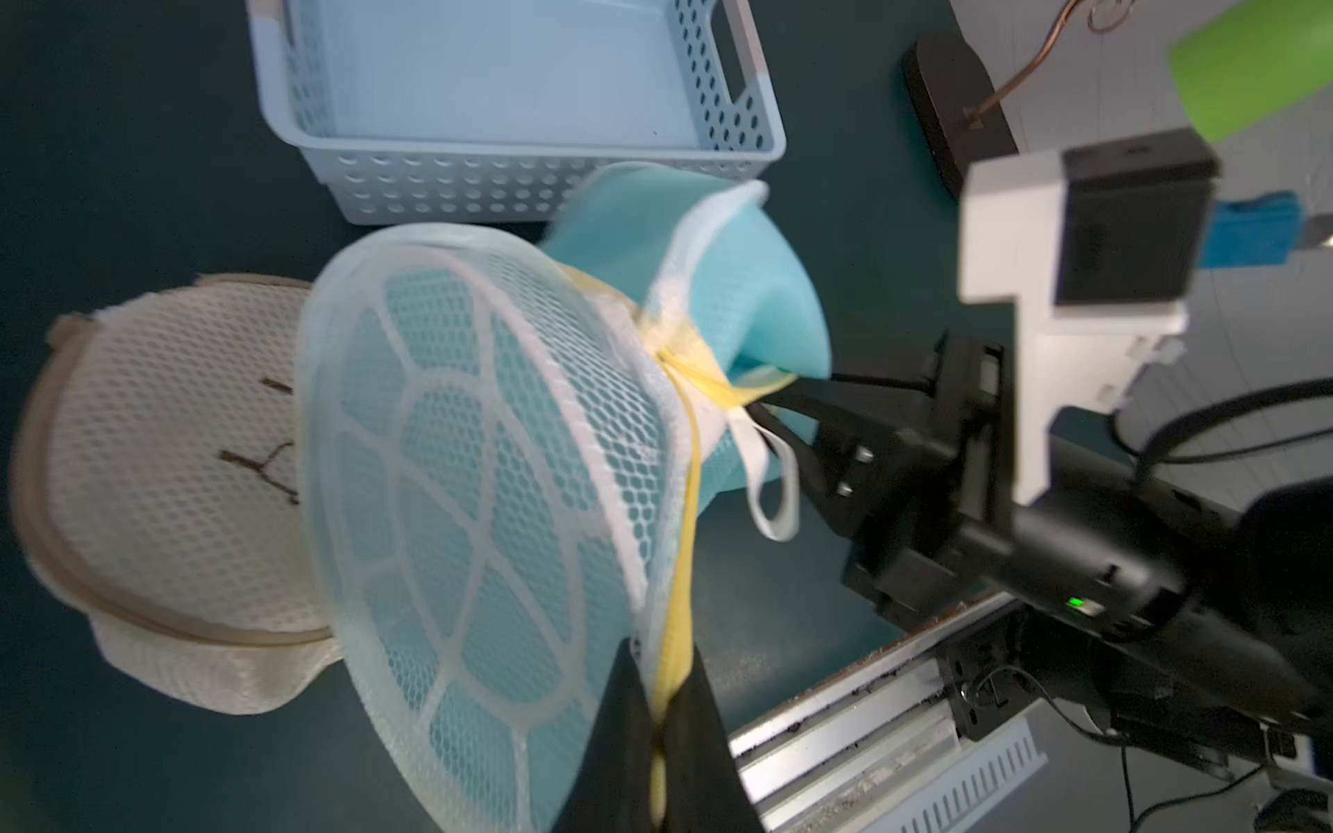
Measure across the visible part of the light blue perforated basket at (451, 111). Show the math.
Actual size ≈ 29.3 cm
Opposite edges: (263, 112), (777, 112)
Apparent size = 777 - 263 = 514 px
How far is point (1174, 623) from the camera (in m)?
0.151
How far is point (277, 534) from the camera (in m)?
0.192
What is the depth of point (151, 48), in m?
0.275
